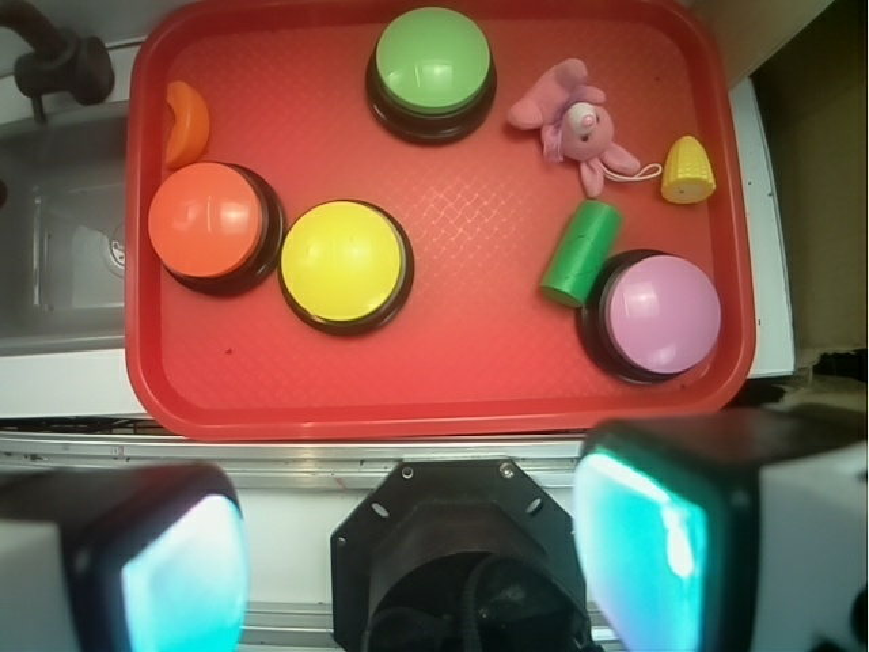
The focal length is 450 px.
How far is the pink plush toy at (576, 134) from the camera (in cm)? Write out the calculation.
True size ≈ 7.9 cm
Edge pixels: (537, 81), (609, 178)
Apparent size = sqrt((609 - 537)^2 + (178 - 81)^2) = 121 px
Depth = focal length * true size / apparent size = 450 * 7.9 / 121 = 29.4 cm
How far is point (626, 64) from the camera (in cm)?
30.8
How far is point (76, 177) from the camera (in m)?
0.310
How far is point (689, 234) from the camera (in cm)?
30.3
